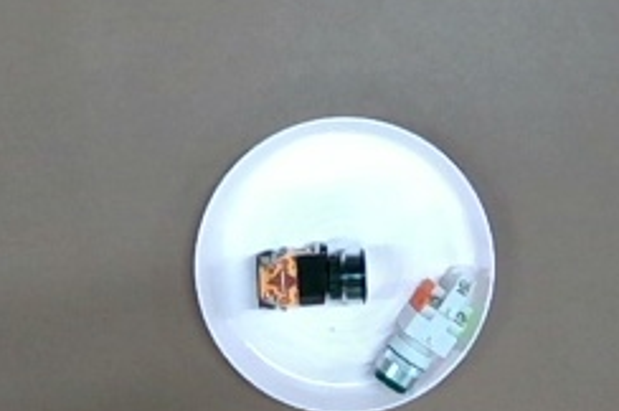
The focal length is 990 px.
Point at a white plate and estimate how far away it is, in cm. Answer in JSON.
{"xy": [364, 181], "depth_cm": 61.8}
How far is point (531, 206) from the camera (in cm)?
62.0
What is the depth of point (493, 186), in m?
0.62
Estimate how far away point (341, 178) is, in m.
0.62
